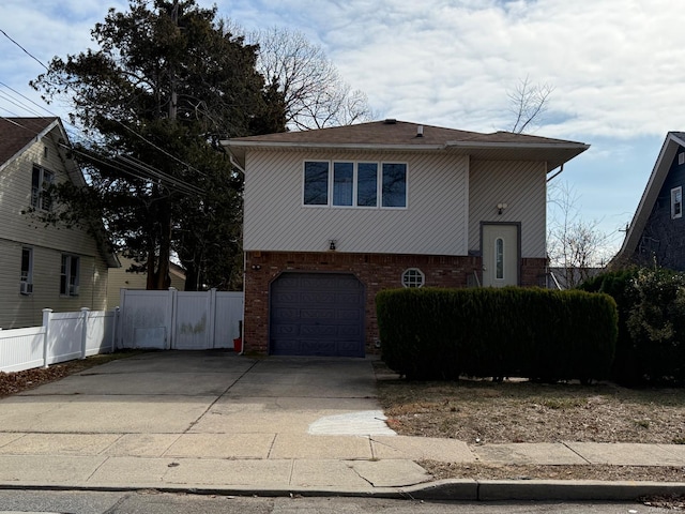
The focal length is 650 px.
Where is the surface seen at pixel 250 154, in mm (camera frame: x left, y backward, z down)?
(2464, -17453, -2752)

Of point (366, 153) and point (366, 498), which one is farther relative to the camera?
point (366, 153)

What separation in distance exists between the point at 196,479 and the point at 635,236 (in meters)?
23.8

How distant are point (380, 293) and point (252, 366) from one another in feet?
13.2

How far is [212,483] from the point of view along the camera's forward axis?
21.5 feet

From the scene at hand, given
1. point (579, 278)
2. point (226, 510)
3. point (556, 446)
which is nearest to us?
point (226, 510)

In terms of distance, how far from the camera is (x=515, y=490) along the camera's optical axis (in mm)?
6398

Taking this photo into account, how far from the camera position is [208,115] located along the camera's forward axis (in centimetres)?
2467

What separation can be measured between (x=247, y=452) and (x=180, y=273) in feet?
121

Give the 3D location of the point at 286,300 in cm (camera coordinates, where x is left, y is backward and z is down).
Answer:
(153, -1766, 118)

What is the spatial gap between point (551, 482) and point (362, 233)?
439 inches

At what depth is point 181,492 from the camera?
21.0 feet

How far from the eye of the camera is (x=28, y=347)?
14.1 metres

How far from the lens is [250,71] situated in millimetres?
26531

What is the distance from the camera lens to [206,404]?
1073cm

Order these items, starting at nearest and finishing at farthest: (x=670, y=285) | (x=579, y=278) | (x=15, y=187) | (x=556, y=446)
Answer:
(x=556, y=446) < (x=670, y=285) < (x=15, y=187) < (x=579, y=278)

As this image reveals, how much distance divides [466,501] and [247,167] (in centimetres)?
1268

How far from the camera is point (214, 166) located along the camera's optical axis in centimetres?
2202

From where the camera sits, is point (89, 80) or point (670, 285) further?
point (89, 80)

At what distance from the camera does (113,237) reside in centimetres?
2383

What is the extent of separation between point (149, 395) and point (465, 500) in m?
6.87

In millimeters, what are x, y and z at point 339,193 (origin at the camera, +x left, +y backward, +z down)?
(71, -17312, -1701)
